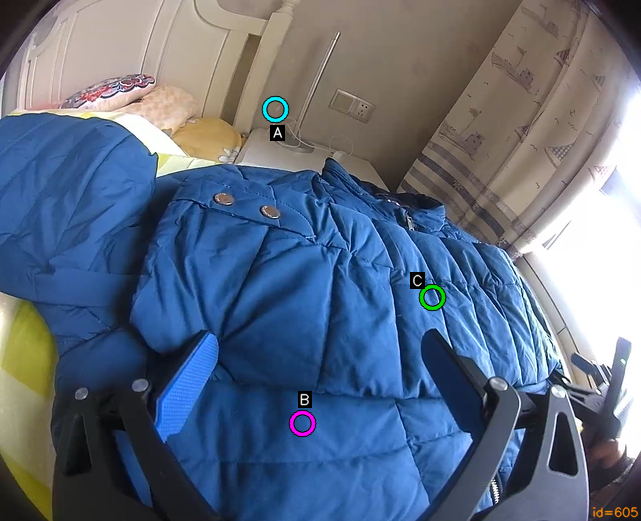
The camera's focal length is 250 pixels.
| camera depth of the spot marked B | 0.101 metres |
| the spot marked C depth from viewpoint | 0.157 metres |
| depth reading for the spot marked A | 0.784 metres |
